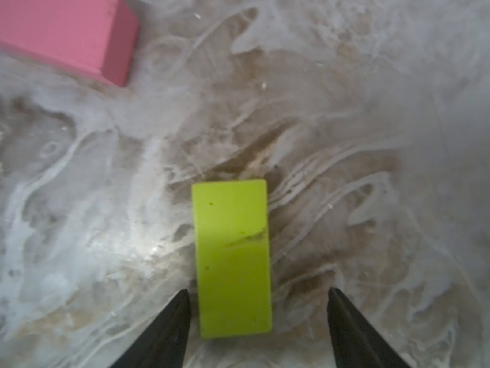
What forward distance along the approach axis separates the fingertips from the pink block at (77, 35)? 28 millimetres
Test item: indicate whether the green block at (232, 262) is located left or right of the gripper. left
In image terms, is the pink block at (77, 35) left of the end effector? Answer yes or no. yes
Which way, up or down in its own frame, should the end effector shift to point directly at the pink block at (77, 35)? up
